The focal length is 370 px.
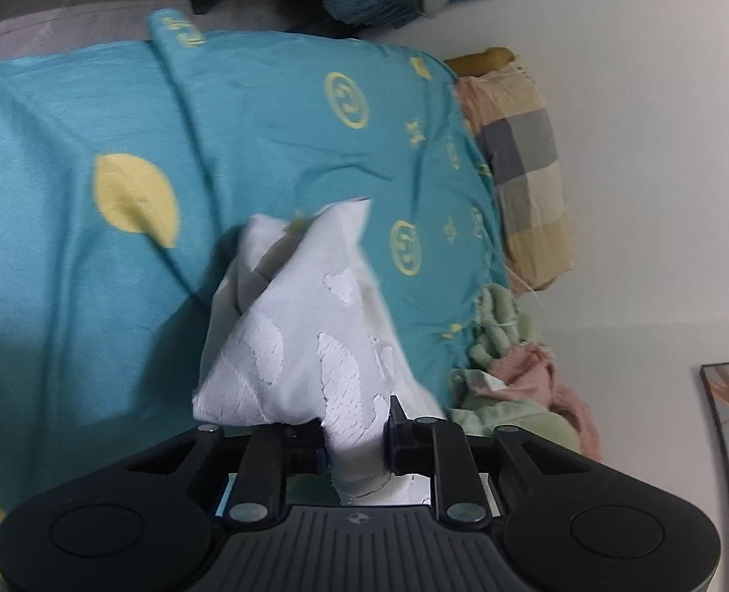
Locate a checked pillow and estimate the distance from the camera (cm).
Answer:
(525, 166), 93.0 cm

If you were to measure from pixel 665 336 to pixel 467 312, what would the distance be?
1127 millimetres

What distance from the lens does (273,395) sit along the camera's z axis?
108 millimetres

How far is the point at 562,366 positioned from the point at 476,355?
28.81 inches

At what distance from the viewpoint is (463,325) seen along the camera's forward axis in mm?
648

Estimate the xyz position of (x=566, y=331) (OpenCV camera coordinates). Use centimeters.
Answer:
(85.0, 14.0, 140.2)

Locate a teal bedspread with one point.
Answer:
(81,277)

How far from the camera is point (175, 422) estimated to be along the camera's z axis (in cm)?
17.5

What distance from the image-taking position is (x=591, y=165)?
104.6 cm

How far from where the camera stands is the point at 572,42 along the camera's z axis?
2.802ft

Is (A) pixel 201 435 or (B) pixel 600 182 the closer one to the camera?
(A) pixel 201 435

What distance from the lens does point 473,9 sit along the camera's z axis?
923 millimetres

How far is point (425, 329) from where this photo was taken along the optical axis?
493 millimetres

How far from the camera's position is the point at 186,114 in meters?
0.193

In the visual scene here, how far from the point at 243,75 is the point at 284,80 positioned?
5.0cm

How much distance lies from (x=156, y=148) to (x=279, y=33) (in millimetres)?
248

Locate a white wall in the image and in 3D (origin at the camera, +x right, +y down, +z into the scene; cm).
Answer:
(655, 166), at (100.5, -46.3, 93.7)

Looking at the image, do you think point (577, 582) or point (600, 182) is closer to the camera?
point (577, 582)

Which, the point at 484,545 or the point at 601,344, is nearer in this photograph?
the point at 484,545

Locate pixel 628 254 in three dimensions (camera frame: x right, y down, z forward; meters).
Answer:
(0.989, -0.170, 1.133)
